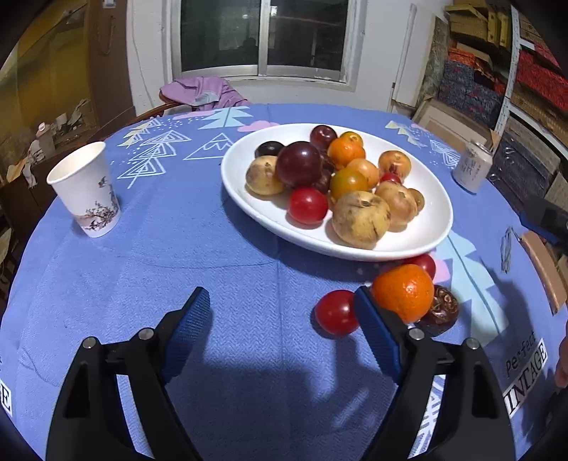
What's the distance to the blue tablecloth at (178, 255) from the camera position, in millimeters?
168 millimeters.
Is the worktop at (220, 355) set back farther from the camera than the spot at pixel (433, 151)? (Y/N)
N.
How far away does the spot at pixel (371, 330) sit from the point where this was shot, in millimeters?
87 millimeters.
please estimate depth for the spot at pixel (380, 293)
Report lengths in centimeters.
12.2 centimeters.
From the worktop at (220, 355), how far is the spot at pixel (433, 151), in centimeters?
54.0 centimeters.
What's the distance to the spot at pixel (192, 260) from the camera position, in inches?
6.5 inches.
